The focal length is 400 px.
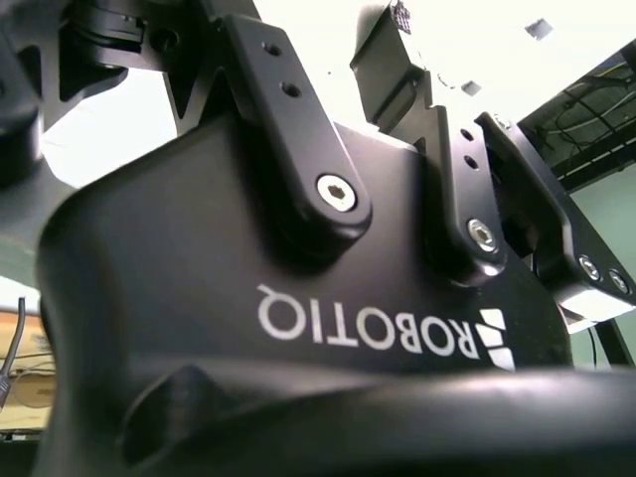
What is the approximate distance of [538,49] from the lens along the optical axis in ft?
0.588

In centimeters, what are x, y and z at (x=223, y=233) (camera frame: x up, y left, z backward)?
(0.1, 1.6, -6.7)

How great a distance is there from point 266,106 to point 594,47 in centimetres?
17.9

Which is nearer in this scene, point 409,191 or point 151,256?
point 151,256

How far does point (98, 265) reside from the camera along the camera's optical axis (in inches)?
2.23

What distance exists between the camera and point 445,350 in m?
0.073

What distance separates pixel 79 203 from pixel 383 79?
0.138m

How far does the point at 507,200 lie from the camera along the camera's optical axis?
0.137 meters

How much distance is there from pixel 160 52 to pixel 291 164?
2.97 inches

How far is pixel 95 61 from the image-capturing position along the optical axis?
0.375 feet

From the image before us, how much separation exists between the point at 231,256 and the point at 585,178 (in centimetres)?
139.4

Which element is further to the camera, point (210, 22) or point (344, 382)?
point (210, 22)

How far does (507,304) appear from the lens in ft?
0.292

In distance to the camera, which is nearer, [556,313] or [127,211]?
[127,211]

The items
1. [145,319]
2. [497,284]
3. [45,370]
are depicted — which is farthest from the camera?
[45,370]

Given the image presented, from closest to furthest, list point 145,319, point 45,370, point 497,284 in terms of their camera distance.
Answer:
point 145,319 → point 497,284 → point 45,370

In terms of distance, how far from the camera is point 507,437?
0.051 metres

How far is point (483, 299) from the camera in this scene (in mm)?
86

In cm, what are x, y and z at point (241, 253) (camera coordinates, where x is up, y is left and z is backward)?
(-0.3, 1.2, -6.6)

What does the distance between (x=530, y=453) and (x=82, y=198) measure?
0.242 ft

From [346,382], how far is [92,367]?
3.6 cm

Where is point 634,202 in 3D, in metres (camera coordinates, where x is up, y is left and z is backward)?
(0.109, -1.000, -1.219)

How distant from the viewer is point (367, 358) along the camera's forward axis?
65mm
